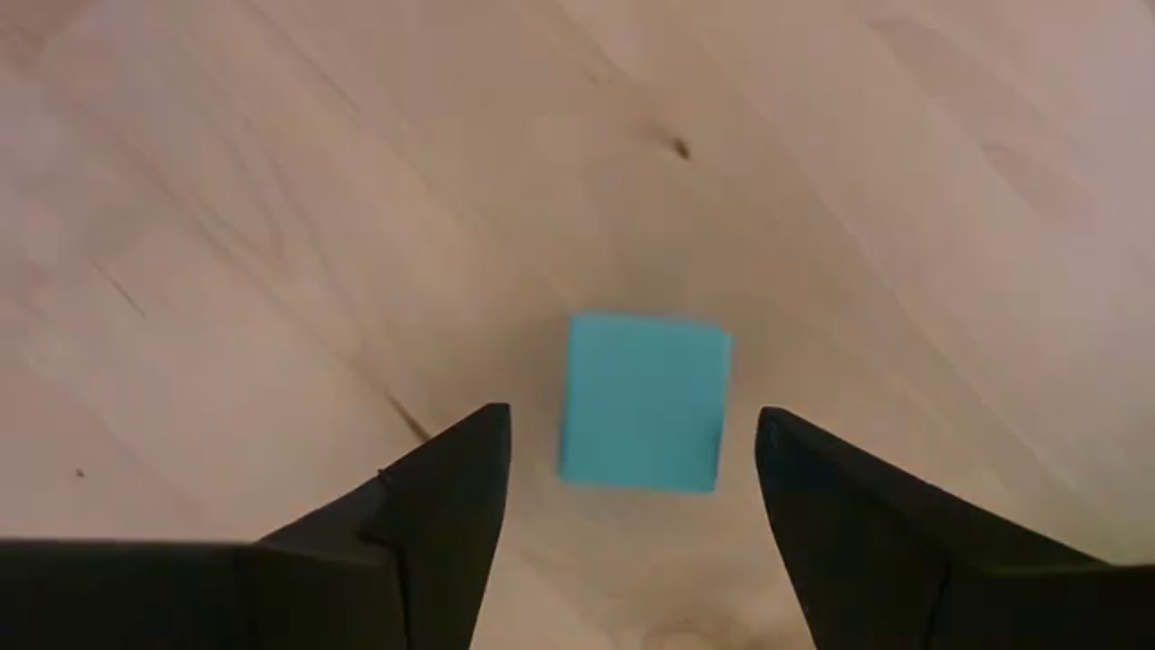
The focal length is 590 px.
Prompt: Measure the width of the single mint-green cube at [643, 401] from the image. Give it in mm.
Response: The breadth of the single mint-green cube at [643, 401] is about 31 mm.

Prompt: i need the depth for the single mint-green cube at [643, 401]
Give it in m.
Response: The distance between the lens and the single mint-green cube at [643, 401] is 0.111 m.

